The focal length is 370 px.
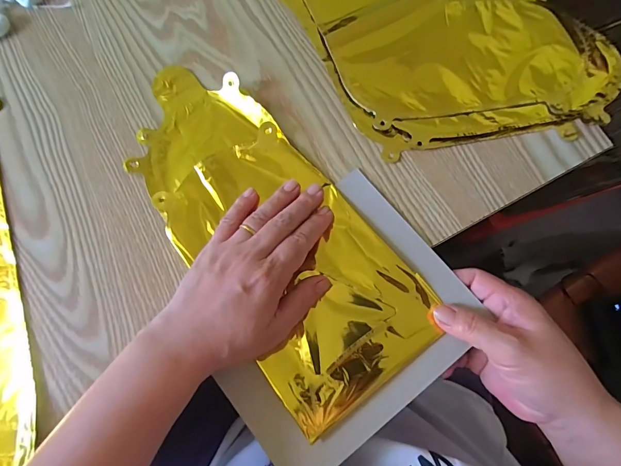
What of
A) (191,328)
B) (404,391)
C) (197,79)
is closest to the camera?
(191,328)

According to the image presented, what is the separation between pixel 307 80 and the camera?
339 millimetres

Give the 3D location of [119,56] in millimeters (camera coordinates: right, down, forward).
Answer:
(-180, -166, 350)

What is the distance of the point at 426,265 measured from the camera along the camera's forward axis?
11.46 inches

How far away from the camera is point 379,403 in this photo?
275 millimetres

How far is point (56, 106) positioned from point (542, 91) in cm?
43.8

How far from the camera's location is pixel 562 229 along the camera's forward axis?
3.189 ft

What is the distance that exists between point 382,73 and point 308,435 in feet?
0.99

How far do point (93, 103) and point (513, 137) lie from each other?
0.38 metres

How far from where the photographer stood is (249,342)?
248 mm

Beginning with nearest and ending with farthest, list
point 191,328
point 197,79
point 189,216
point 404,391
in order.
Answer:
point 191,328, point 404,391, point 189,216, point 197,79

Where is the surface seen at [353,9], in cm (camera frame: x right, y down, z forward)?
(4.0, -21.1, 35.0)

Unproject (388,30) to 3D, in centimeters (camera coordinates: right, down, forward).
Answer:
(7.2, -18.8, 34.4)

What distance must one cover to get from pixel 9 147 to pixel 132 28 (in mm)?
157

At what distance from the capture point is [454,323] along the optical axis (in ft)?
0.88

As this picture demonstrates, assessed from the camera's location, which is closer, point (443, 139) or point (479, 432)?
point (443, 139)

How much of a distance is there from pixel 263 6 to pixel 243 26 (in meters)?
0.03

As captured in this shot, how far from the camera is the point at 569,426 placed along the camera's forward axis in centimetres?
24.3

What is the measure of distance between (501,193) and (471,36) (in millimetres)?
150

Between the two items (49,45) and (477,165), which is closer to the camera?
(477,165)

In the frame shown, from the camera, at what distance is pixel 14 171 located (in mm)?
325

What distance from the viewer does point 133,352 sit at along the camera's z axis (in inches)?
9.32
